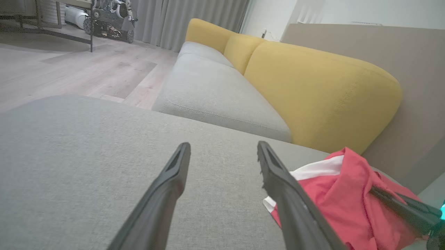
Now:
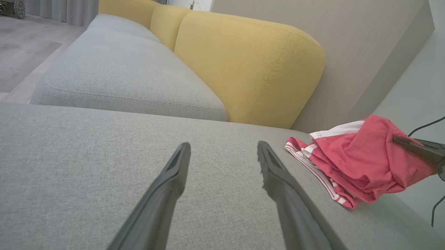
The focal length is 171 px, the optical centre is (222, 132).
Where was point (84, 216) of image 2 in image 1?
[216, 185]
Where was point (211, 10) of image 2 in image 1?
[282, 40]
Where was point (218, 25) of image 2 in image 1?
[290, 57]
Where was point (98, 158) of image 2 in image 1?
[216, 154]
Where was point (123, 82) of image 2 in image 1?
[214, 102]
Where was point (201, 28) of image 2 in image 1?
[273, 58]
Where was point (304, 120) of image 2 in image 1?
[373, 154]
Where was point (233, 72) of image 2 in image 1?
[301, 99]
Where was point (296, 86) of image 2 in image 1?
[367, 119]
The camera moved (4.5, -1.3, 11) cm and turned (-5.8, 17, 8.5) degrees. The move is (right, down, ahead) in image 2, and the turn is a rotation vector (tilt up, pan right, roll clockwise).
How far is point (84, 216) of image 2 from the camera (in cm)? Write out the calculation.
Same point in image 1: (216, 185)
Lens distortion: too large to triangulate
Depth by eye ≈ 14.2 cm
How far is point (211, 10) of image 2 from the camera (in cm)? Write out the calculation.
Same point in image 1: (282, 40)
Lens distortion: small
Corrected for the turn = (282, 40) rotated by (5.8, -17, -8.5) degrees = (216, 17)
Parallax in y = 17 - 10 = 7 px, too small to triangulate
Depth by eye ≈ 157.2 cm
